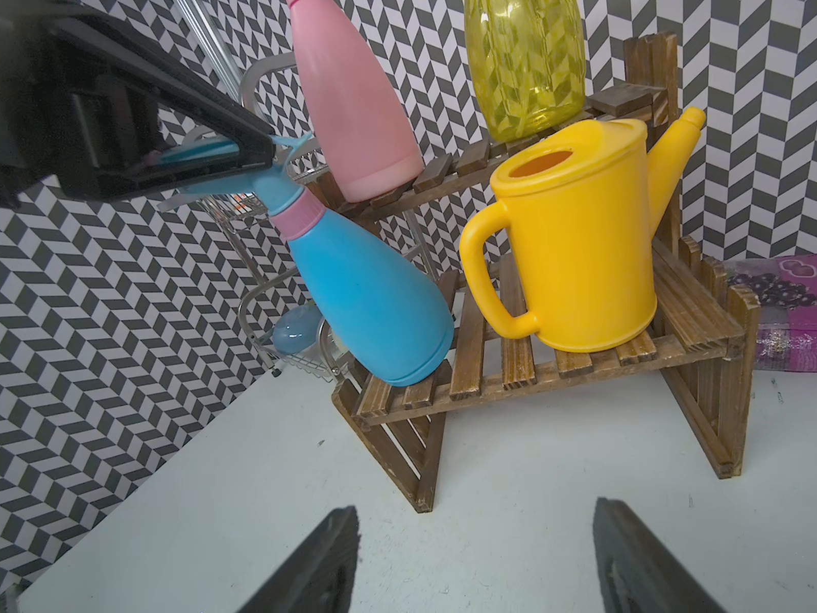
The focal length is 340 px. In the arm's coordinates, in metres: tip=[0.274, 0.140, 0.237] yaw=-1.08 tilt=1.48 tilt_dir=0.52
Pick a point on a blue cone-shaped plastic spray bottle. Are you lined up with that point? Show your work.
Blue cone-shaped plastic spray bottle: pixel (371, 297)
Going straight down, the gripper lands: below the image
Error right in the image ≈ -0.064 m
Error up in the image ≈ 0.159 m
Image right, in the arm's axes = (cos(yaw), sin(yaw)) = (cos(-1.08), sin(-1.08)) = (0.471, -0.882)
Image up, in the arm's axes = (-sin(yaw), cos(yaw)) = (0.882, 0.471)
Move = error right × image right + error up × image up = -0.064 × (0.471, -0.882) + 0.159 × (0.882, 0.471) = (0.110, 0.131) m
Target = tip + move = (0.274, 0.140) + (0.110, 0.131) = (0.384, 0.271) m
Length of the move = √(0.110² + 0.131²) = 0.171 m
Lined up (within 0.02 m)? 0.171 ≥ 0.02, so no
